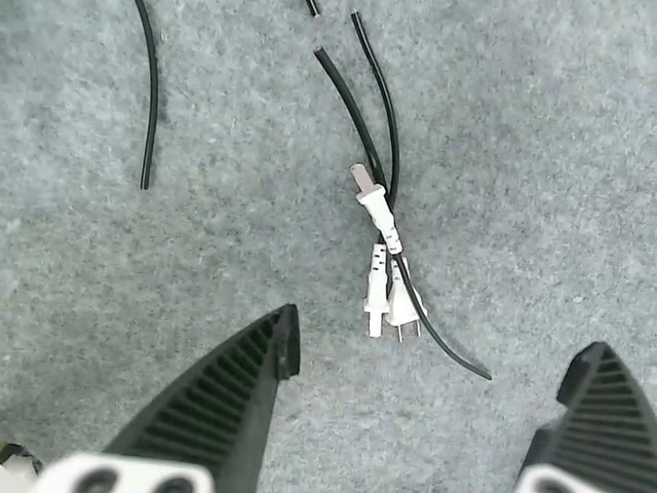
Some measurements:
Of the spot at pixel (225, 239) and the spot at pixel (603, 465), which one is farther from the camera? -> My answer is the spot at pixel (225, 239).
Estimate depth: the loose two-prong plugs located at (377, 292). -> Roughly 26.2 cm from the viewpoint.
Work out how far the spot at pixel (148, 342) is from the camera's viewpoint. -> About 24.8 cm from the camera.
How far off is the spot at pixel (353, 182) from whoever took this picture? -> 26.4 cm.
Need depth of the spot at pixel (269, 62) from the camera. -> About 23.8 cm.
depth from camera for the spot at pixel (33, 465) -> The camera is 23.7 cm from the spot at pixel (33, 465).
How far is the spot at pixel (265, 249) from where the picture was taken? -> It's about 25.6 cm away.
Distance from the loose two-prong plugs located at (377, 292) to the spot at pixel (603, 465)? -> About 18.5 cm.
